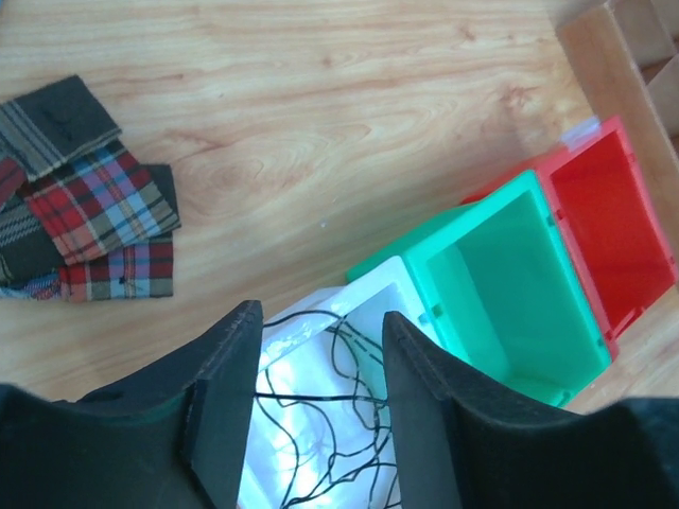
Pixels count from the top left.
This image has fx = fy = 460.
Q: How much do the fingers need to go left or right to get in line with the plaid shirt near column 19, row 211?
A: Left 5.4 in
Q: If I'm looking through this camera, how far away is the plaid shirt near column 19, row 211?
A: 8.1 in
